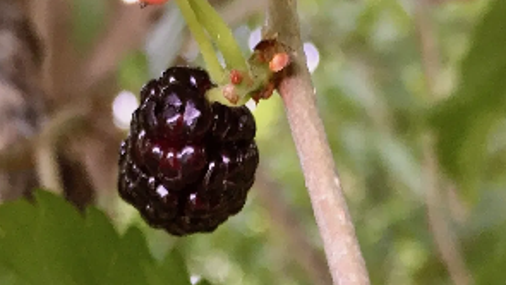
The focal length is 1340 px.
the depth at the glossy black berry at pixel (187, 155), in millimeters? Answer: 116 millimeters
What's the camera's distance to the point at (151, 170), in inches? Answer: 5 inches
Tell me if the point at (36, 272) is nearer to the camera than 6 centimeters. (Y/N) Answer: N
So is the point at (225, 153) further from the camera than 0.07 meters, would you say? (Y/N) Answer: Y
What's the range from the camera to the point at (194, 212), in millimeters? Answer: 119 millimeters
